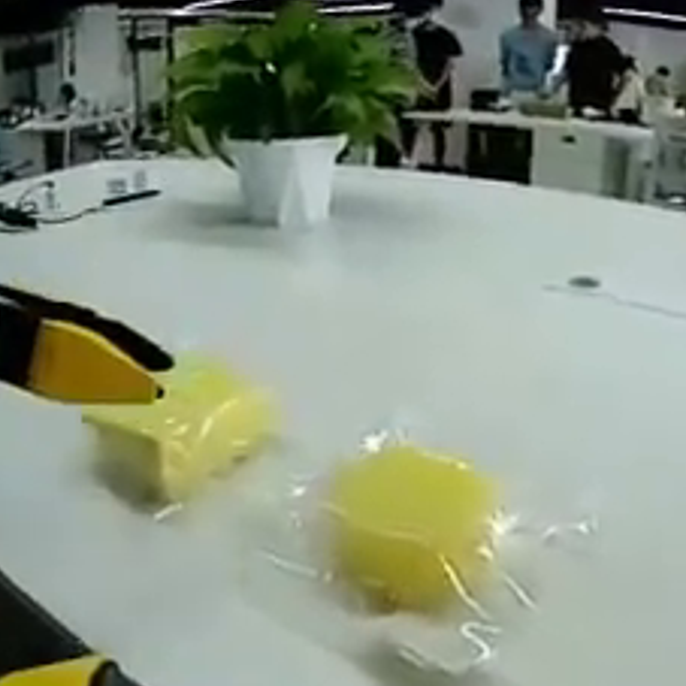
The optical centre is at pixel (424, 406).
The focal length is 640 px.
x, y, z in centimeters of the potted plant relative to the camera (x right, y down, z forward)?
-19.6, -38.4, 76.1
